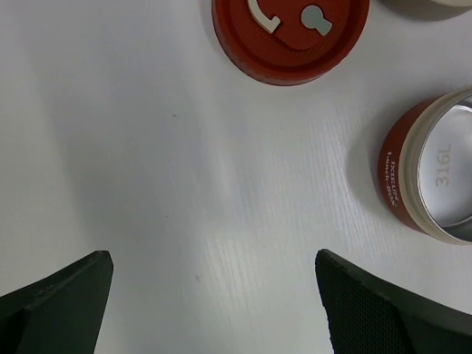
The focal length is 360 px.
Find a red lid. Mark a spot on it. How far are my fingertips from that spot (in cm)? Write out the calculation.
Where the fingertips would meet: pixel (210, 258), depth ≈ 14.9 cm
Red lid: pixel (282, 39), depth ≈ 25.9 cm
Forward = object depth - fingertip depth = 25.9 - 14.9 = 11.0 cm
Right of the fingertips ≈ 5.4 cm
Down from the fingertips ≈ -14.7 cm
Total distance = √(forward² + right² + down²) = √(11.0² + 5.4² + (-14.7)²) = 19.1 cm
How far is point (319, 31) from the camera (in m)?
0.258
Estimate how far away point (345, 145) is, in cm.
29.0
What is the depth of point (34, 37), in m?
0.265
